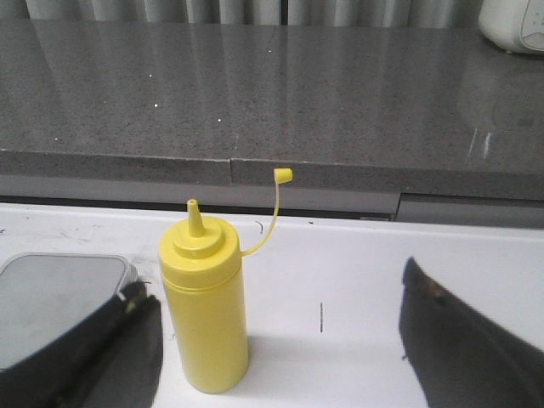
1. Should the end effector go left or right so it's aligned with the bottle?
left
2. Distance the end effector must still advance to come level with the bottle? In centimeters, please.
around 16.0 centimetres
